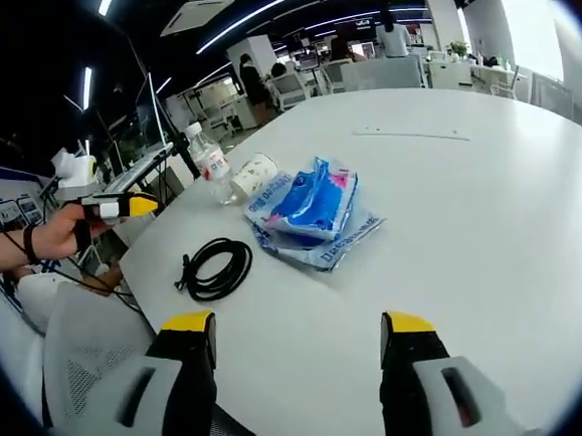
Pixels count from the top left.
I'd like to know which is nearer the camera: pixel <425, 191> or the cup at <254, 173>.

pixel <425, 191>

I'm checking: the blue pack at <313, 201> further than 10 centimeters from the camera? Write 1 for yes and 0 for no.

1

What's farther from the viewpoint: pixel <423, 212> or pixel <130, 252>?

pixel <130, 252>

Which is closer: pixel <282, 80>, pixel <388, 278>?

pixel <388, 278>

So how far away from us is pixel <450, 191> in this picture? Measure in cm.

24.1

